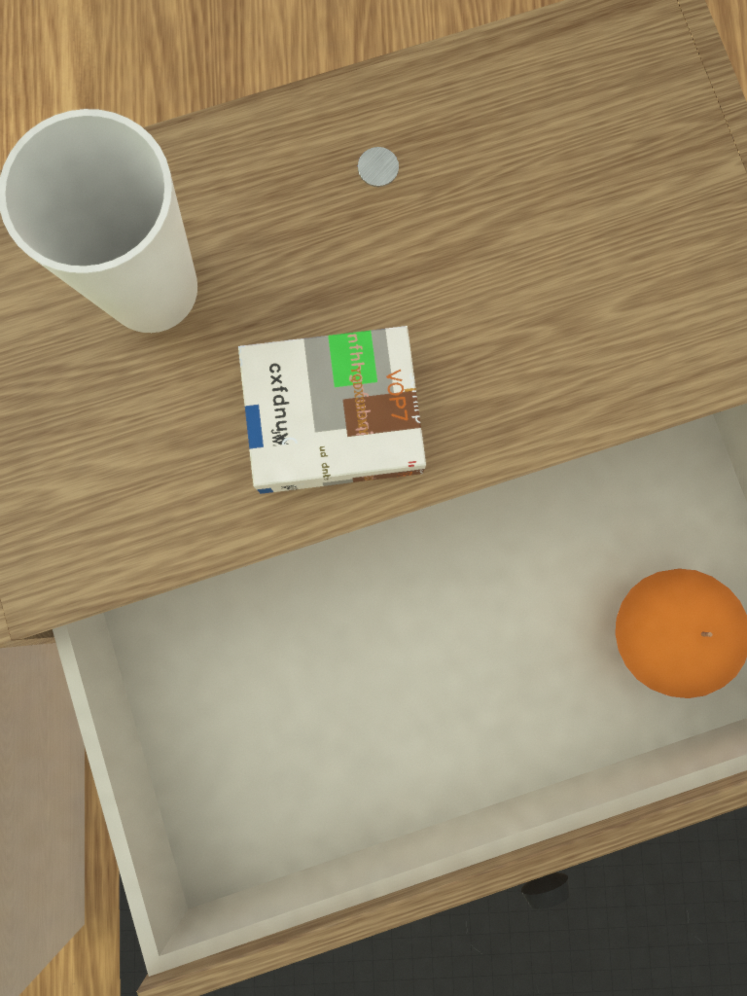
Q: Range to the cup located at x=100, y=214?
A: 43.9 centimeters
Q: whether the surface at x=83, y=507 is farther from the viewer than the surface at x=191, y=653
Yes or no?
A: No
Q: Is the box located at x=332, y=409 in excess of 35 centimeters from the lens? Yes or no?
A: Yes
Q: how far apart the cup located at x=100, y=214 and the coin located at x=377, y=166
A: 15.2 centimeters
Q: What's the range from the camera to the coin located at x=377, y=166?
A: 48.7 centimeters
